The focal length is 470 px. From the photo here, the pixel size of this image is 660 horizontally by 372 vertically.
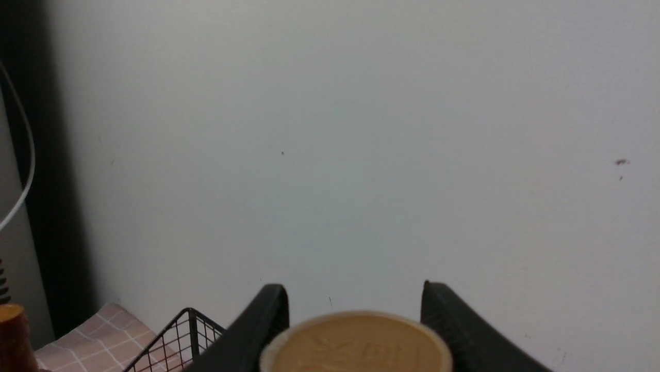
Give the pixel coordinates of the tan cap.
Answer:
(356, 343)

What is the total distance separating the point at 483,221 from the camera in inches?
11.62

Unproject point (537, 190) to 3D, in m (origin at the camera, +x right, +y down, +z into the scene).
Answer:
(0.113, -0.002, 0.268)

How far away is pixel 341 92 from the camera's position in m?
0.362

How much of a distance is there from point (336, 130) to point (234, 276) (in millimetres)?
245

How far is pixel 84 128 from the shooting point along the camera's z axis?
2.399 feet

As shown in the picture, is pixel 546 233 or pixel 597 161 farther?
pixel 546 233

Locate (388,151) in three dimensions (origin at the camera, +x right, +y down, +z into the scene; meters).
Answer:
(0.035, -0.032, 0.340)

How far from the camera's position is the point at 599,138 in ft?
0.792

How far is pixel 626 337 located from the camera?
0.248m

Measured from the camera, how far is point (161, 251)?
0.647 metres

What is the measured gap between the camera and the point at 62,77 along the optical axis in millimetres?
741

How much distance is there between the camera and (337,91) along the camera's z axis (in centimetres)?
36.6

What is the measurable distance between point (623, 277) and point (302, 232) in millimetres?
259

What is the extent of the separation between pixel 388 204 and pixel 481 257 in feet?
0.261

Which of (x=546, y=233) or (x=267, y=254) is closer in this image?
(x=546, y=233)

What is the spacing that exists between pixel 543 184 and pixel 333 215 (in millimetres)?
178

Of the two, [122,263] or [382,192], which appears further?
[122,263]
